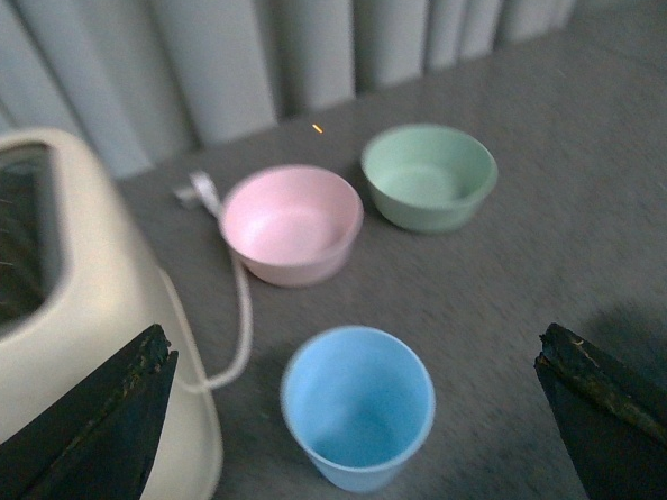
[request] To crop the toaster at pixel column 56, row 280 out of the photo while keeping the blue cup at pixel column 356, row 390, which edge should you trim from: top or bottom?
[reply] top
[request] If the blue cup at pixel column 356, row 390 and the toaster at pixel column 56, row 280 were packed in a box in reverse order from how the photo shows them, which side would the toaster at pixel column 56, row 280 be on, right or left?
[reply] right
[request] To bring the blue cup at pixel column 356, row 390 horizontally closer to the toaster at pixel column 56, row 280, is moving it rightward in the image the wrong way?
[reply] yes
